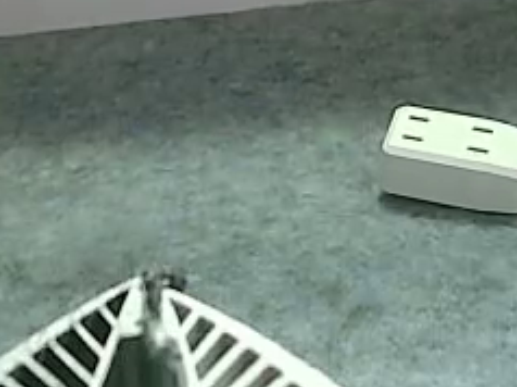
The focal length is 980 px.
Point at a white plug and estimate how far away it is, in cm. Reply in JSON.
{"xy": [444, 157], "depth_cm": 32.5}
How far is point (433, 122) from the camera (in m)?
0.338
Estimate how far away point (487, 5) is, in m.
0.444
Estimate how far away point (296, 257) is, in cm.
32.4
